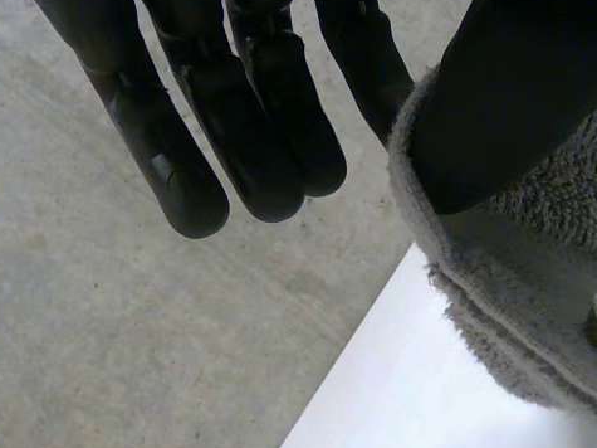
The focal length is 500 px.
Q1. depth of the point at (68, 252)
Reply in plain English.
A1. The depth at the point at (68, 252) is 24.9 inches.

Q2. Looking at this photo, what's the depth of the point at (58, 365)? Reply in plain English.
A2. Relative to the camera, the point at (58, 365) sits at a depth of 23.8 inches.

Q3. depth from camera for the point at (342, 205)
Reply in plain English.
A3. The range from the camera to the point at (342, 205) is 29.4 inches.

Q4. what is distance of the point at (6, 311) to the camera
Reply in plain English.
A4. The camera sees the point at (6, 311) at a depth of 23.7 inches.

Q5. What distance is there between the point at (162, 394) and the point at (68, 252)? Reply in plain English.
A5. Measured in 3D, the distance from the point at (162, 394) to the point at (68, 252) is 8.4 inches.

